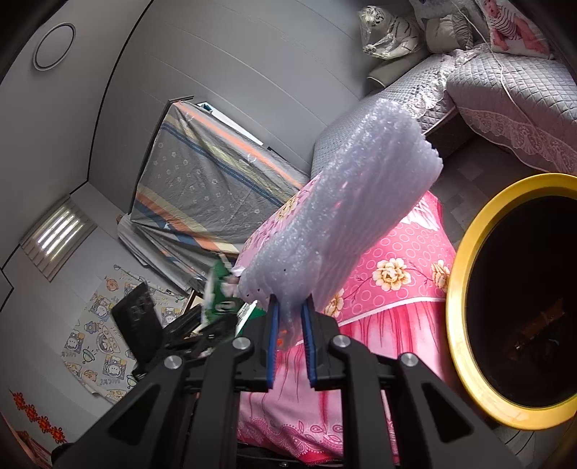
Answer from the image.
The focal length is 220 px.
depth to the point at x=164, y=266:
2448 millimetres.
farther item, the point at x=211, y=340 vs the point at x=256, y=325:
The point at x=211, y=340.
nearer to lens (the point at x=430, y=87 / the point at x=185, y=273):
The point at x=430, y=87.
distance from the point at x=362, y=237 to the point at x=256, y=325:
61 millimetres.
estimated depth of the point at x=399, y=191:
88 millimetres.
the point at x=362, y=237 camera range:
97 millimetres.
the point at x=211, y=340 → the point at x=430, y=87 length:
1235 millimetres.
